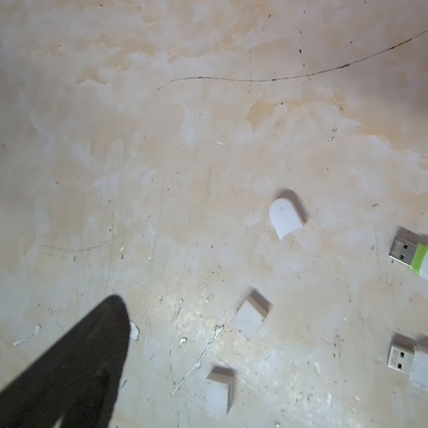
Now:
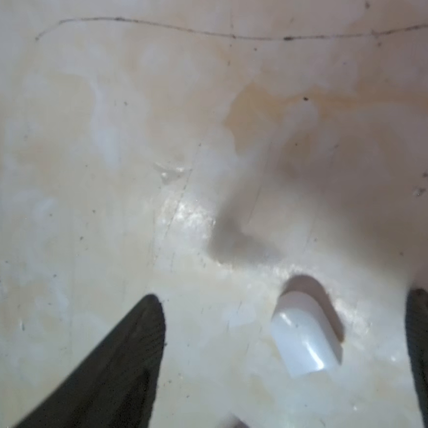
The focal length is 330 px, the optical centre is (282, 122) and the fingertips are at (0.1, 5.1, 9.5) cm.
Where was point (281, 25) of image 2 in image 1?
[270, 74]
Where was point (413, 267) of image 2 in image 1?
[333, 175]
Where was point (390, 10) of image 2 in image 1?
[312, 66]
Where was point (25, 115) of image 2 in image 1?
[146, 126]
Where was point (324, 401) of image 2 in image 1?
[298, 262]
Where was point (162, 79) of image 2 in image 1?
[218, 101]
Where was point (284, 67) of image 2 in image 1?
[272, 91]
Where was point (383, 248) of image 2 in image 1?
[319, 168]
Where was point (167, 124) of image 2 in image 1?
[220, 122]
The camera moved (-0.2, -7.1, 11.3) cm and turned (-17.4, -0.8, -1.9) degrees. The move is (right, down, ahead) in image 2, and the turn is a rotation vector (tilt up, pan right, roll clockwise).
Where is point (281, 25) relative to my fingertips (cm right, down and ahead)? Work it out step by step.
In image 1: (270, 74)
Lens distortion: small
Without the rotation = (270, 74) rotated by (17.4, 0.8, 1.9) degrees = (277, -37)
Parallax in y = -37 - 25 = -62 px
Pixels from centre = -37 - 122 = -159 px
Depth = (focal length * move down - pixels from centre * move ahead) / parallax = (330 * (-7.1) - (-159) * 11.3) / (-62) = (-2343 - (-1796.7)) / (-62) = -546.3 / (-62) = 8.8 cm
Right of the camera ≈ 0.0 cm
Down from the camera ≈ -2.4 cm
Offset = (right, down, depth) - fingertips = (0.0, -2.4, 8.8) - (0.1, 5.1, 9.5) = (-0.1, -7.5, -0.7) cm
Would the fingertips close on that exact spot? no
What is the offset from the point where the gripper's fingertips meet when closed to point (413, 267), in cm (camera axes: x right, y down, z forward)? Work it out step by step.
In image 1: (333, 175)
Lens distortion: small
Without the rotation = (333, 175) rotated by (17.4, 0.8, 1.9) degrees = (337, 76)
Parallax in y = 76 - 267 = -191 px
Pixels from centre = 76 - 122 = -46 px
Depth = (focal length * move down - pixels from centre * move ahead) / parallax = (330 * (-7.1) - (-46) * 11.3) / (-191) = (-2343 - (-519.8)) / (-191) = -1823.2 / (-191) = 9.5 cm
Right of the camera ≈ 3.8 cm
Down from the camera ≈ 3.9 cm
Offset = (right, down, depth) - fingertips = (3.8, 3.9, 9.5) - (0.1, 5.1, 9.5) = (3.7, -1.2, 0.0) cm
Would the fingertips close on that exact spot? maybe
